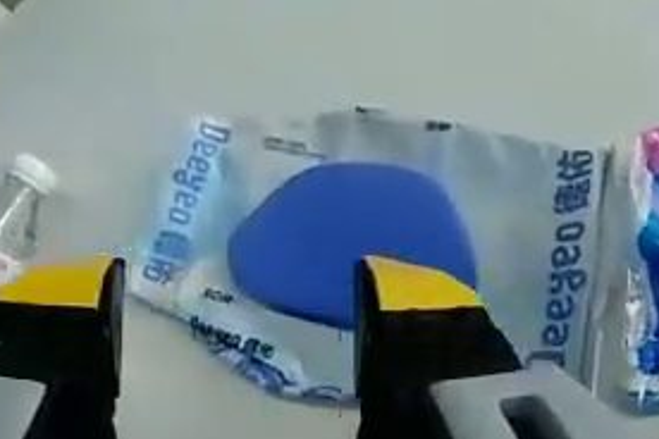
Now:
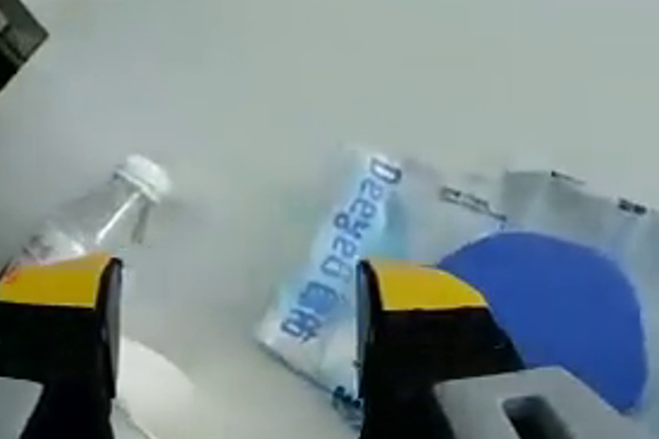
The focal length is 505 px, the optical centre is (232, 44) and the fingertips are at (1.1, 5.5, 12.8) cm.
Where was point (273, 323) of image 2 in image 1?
[136, 272]
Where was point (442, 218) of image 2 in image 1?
[266, 163]
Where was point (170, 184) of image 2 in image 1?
[55, 178]
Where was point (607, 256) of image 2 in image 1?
[421, 172]
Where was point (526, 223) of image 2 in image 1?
[342, 155]
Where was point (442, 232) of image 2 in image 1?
[267, 176]
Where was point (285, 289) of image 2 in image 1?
[141, 241]
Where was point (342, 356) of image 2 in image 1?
[194, 290]
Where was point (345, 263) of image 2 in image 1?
[188, 213]
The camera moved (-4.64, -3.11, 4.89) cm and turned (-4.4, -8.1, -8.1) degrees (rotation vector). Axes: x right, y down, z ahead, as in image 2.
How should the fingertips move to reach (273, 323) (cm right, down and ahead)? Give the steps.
In image 1: (136, 272)
Lens distortion: too large to triangulate
Depth by eye ≈ 19.3 cm
Right of the camera ≈ 1.7 cm
Down from the camera ≈ 12.0 cm
From the fingertips = (right, down, depth) − fingertips = (1.7, 12.0, 19.3) − (1.1, 5.5, 12.8) = (0.6, 6.5, 6.5) cm
Between the fingers? no
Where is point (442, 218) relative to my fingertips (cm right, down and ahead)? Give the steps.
In image 1: (266, 163)
Lens distortion: too large to triangulate
Depth by eye ≈ 19.7 cm
Right of the camera ≈ 9.2 cm
Down from the camera ≈ 7.6 cm
From the fingertips = (right, down, depth) − fingertips = (9.2, 7.6, 19.7) − (1.1, 5.5, 12.8) = (8.1, 2.1, 6.9) cm
Between the fingers? no
